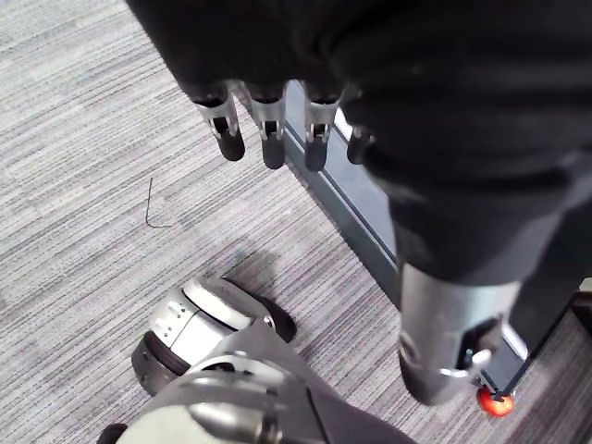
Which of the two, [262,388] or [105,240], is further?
[105,240]

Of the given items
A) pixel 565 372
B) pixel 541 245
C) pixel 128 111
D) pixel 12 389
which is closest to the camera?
pixel 541 245

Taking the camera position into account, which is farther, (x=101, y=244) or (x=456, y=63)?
(x=101, y=244)

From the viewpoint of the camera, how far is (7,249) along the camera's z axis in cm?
50.3

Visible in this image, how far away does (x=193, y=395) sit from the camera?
0.450 feet

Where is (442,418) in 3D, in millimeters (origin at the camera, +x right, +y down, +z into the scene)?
(279, 380, 566)

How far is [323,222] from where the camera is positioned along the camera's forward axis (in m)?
0.617

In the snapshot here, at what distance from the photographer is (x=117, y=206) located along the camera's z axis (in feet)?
1.809

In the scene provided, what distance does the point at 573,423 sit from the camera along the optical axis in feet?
2.017

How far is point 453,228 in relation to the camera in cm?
7.1

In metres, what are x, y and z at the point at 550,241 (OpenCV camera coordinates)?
(0.453, 0.021, 0.515)

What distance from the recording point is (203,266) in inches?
21.87

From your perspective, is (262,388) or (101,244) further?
(101,244)

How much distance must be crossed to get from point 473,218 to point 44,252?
0.685 meters

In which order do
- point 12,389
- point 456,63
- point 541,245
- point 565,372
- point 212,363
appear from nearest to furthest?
point 456,63, point 541,245, point 212,363, point 12,389, point 565,372

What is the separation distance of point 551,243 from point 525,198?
60.8 centimetres

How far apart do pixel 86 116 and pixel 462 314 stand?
74.4 centimetres

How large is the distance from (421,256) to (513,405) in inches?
29.78

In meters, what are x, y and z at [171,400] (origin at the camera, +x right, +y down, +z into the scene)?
(-0.064, 0.082, 0.135)

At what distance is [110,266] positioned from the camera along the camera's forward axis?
528 mm

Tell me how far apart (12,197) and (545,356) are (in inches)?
45.57

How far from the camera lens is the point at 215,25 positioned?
0.071m

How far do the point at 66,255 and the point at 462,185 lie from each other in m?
0.662
